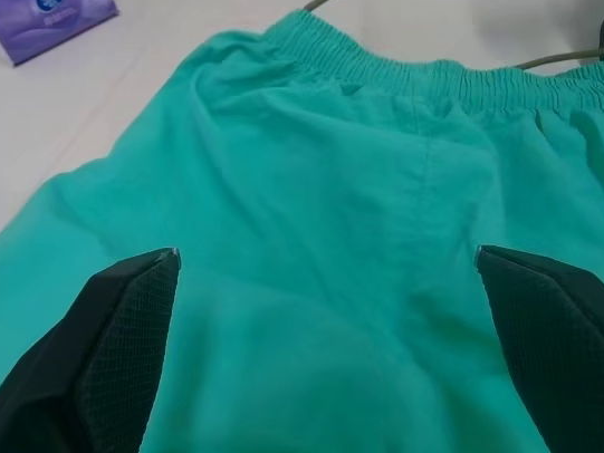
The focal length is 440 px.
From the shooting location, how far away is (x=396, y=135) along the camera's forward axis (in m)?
0.192

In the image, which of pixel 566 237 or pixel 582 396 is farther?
pixel 566 237

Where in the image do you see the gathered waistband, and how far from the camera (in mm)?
(460, 83), 222 mm

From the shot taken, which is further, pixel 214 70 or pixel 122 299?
pixel 214 70

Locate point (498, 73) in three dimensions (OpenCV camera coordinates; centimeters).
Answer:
(9.9, -7.8, 22.1)

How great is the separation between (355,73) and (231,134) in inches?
2.97

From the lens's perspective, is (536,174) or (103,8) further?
(103,8)

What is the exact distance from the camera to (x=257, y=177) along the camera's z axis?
0.199m

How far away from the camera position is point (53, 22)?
403mm

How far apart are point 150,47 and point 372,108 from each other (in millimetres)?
254

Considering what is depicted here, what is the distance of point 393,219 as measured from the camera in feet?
0.554

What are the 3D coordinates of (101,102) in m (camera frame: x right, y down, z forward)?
(-0.152, -0.095, 0.328)

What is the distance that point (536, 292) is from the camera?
0.081m

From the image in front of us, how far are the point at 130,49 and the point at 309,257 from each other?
1.026ft

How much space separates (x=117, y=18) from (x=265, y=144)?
13.15 inches

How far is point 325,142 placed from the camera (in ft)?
0.643

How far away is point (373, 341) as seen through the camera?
0.143 m

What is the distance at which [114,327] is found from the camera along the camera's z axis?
0.068 meters
